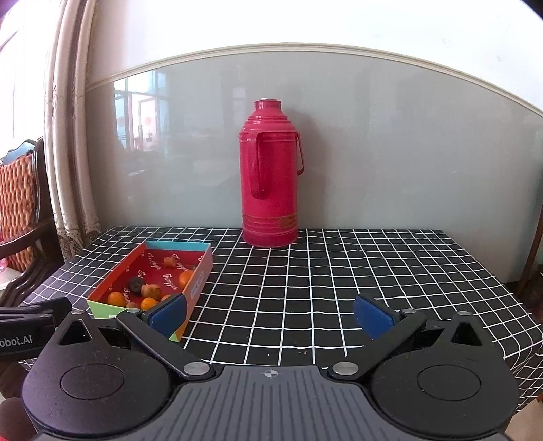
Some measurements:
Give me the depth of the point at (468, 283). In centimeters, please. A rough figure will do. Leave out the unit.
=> 43
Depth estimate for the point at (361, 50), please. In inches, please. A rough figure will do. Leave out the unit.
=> 22
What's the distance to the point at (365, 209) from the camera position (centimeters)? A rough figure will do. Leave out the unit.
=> 72
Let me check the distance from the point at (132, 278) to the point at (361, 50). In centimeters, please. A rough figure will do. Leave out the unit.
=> 81
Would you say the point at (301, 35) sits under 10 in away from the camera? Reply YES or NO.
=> NO
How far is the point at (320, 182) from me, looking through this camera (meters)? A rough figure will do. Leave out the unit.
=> 0.70
